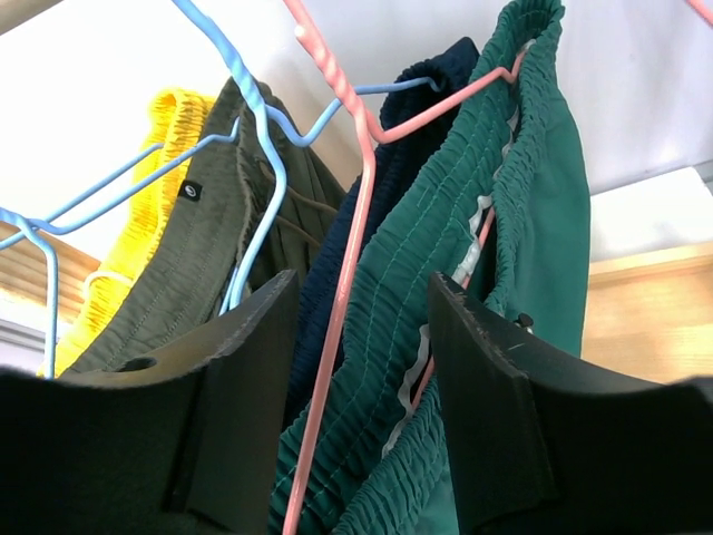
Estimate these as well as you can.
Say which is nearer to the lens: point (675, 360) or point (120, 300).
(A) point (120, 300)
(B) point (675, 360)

A

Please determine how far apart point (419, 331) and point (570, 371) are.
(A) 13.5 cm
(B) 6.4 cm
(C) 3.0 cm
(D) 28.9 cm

A

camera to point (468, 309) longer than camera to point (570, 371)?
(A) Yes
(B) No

A

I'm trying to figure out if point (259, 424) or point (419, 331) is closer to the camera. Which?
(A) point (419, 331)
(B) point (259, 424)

B

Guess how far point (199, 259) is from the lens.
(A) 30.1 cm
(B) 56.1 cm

A

